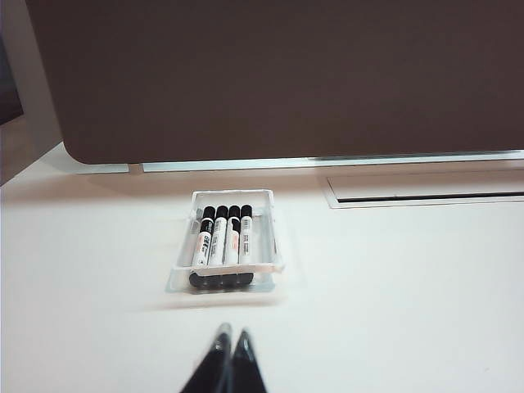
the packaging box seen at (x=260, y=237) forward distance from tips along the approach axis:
11.3 inches
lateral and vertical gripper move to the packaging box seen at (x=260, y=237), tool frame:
left by 0.1 inches, down by 6.6 inches
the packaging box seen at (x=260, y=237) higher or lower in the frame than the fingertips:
higher
